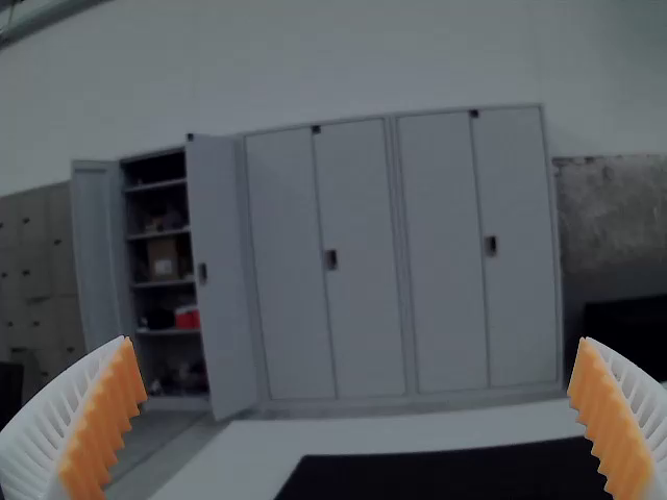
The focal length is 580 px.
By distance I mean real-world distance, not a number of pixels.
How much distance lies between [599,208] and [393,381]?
1.905m

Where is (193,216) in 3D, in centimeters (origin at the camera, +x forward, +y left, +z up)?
(332.1, 102.4, 26.6)

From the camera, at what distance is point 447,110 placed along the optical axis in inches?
135.95

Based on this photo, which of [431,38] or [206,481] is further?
[431,38]

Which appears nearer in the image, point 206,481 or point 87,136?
point 206,481

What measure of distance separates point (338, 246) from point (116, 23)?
7.857 feet

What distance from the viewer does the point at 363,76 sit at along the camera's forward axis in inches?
139.38

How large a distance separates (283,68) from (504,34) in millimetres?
1480

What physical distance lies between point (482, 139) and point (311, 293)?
1.454 meters

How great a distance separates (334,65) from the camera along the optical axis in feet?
11.614

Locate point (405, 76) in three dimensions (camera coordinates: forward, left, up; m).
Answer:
(3.522, -0.270, 1.180)

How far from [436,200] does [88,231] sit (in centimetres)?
233.6

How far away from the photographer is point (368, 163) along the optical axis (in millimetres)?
3547

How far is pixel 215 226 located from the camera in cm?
348.4

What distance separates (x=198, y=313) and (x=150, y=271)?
0.612 m

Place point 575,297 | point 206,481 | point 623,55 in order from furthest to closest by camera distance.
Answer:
point 575,297 → point 623,55 → point 206,481

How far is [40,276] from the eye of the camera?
3.774 metres

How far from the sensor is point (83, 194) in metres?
3.483

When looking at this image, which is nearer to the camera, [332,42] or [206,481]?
[206,481]

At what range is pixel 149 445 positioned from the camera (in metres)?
3.135

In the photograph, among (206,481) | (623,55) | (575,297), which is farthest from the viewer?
(575,297)

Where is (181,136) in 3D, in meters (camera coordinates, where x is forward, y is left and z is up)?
(3.654, 1.235, 0.838)

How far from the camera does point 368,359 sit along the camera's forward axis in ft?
11.933
